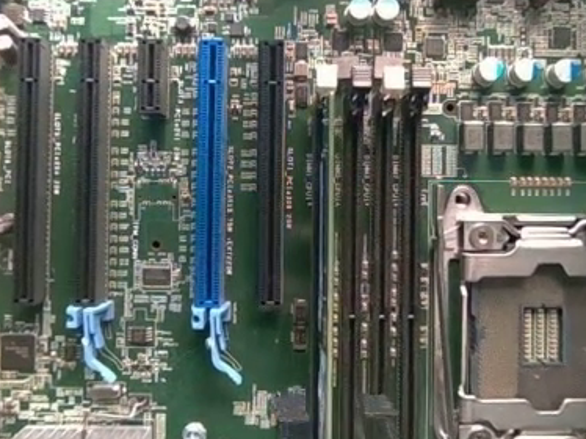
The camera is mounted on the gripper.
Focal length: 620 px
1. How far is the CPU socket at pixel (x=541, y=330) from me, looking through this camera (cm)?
The CPU socket at pixel (x=541, y=330) sits about 21.9 cm away.
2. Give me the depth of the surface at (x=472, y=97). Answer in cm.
21.8 cm.
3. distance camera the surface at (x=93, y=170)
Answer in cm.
I'd estimate 20.9 cm.
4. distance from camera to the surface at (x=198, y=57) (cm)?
Approximately 21.1 cm.
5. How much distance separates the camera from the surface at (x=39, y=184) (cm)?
21.0 cm.
